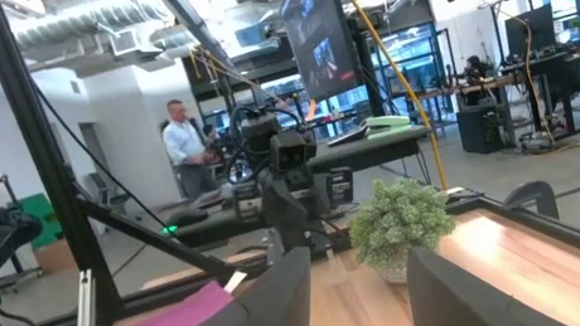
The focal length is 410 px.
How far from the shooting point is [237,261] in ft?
2.818

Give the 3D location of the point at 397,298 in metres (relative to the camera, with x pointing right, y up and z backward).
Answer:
(0.144, -0.182, -0.526)

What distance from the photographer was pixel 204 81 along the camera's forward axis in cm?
505.3

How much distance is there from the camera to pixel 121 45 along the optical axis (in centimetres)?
479.9

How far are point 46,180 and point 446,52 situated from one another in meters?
5.054

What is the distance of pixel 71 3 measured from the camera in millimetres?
3930

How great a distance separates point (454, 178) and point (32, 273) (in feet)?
13.445

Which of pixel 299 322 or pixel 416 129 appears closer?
pixel 299 322

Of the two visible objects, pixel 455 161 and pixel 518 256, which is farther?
pixel 455 161

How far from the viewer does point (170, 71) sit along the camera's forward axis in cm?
505.0

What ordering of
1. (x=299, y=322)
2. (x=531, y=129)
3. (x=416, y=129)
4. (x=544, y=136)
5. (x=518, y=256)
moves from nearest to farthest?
(x=299, y=322), (x=518, y=256), (x=416, y=129), (x=544, y=136), (x=531, y=129)

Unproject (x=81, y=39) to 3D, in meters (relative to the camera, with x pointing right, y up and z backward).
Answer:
(-2.066, 1.224, -4.364)

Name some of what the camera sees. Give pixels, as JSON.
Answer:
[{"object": "person", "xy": [188, 146]}]

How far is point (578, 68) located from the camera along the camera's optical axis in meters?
3.607

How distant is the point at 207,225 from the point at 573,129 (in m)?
4.044

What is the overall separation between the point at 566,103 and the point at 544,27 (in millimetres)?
763

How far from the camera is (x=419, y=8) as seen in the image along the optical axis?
198.46 inches

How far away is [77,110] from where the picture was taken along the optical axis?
493.7 centimetres
